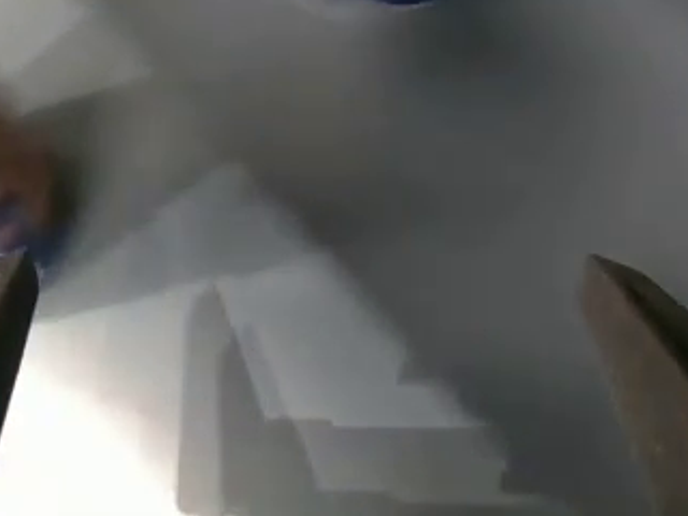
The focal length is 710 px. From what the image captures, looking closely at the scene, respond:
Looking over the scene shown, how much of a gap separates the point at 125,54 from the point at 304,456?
0.498 feet

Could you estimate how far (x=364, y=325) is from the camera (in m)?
0.220

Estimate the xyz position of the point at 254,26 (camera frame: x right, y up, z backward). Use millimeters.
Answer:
(-33, 83, -254)

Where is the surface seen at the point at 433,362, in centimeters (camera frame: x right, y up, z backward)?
(2.7, -3.2, -21.9)

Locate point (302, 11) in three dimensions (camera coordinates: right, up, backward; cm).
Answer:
(-1.6, 8.9, -25.8)

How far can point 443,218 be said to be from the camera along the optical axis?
236 mm

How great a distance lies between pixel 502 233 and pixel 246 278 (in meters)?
0.084

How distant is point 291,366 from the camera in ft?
0.701

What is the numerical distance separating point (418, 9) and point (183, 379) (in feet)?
0.513

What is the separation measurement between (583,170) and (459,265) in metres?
0.055

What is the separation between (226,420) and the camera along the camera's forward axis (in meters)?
0.206

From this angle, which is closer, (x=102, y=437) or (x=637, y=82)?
(x=102, y=437)

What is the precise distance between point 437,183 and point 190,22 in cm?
10.6

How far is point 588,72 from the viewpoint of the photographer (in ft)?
0.847

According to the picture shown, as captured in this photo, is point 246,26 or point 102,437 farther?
point 246,26

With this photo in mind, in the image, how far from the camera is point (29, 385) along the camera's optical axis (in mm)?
203

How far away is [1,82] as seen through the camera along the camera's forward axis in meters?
0.236

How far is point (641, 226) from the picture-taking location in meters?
0.242

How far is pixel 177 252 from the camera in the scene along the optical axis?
222 millimetres
